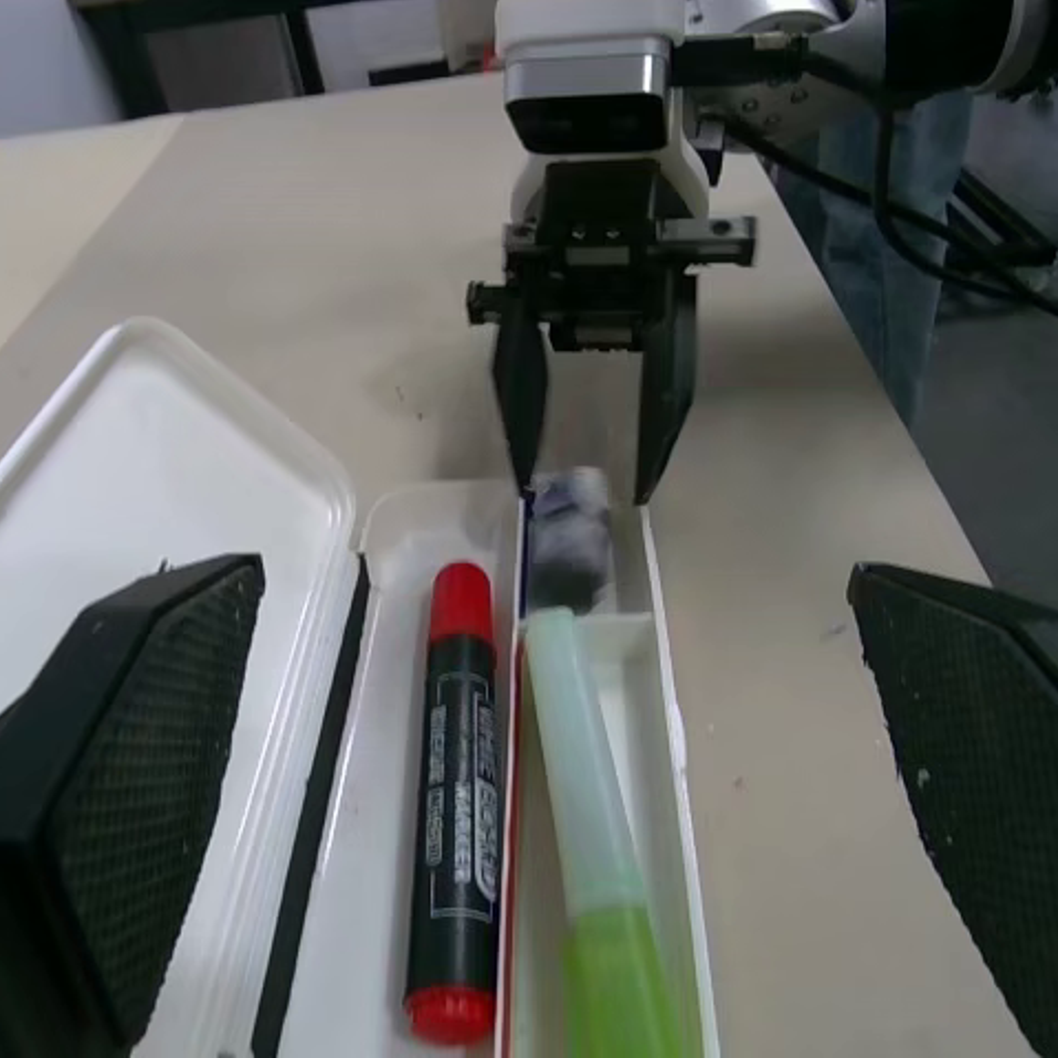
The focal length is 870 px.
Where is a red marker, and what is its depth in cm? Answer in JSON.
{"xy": [449, 992], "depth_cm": 16.3}
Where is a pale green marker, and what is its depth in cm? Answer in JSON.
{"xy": [617, 990], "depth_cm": 15.4}
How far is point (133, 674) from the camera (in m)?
0.07
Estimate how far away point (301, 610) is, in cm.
23.4
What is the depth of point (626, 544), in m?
0.26
